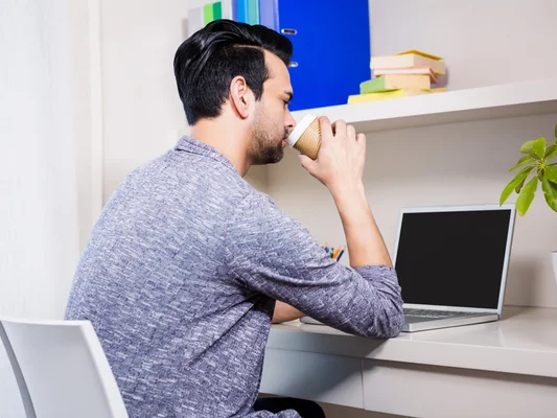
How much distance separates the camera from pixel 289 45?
1.48m

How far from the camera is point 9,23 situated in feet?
5.25

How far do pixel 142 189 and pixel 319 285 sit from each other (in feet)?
1.07

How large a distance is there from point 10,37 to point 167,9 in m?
0.60

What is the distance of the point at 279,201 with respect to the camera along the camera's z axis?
7.39 feet

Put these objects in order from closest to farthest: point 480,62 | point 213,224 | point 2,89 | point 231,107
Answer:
1. point 213,224
2. point 231,107
3. point 2,89
4. point 480,62

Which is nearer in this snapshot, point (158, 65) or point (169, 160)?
point (169, 160)

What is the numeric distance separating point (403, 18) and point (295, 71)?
0.36 metres

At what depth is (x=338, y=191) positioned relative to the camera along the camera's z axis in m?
1.41

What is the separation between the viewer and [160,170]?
3.90 feet

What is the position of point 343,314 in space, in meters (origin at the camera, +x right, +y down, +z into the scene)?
(0.11, 0.17, 1.18)

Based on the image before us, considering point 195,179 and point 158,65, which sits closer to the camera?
point 195,179

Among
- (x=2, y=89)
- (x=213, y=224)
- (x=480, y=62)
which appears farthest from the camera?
(x=480, y=62)

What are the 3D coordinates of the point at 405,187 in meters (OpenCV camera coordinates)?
(0.36, -0.06, 1.99)

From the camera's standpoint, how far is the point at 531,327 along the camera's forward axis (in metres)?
1.46

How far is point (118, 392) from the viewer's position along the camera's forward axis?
92 cm

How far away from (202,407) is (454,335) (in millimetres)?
551

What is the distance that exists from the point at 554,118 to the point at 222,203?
40.6 inches

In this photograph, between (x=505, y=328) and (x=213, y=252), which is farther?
(x=505, y=328)

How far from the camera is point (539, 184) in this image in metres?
1.77

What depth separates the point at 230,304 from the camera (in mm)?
1139

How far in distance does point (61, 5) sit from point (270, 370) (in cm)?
101

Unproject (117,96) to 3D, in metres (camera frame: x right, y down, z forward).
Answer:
(-0.44, -0.30, 1.93)
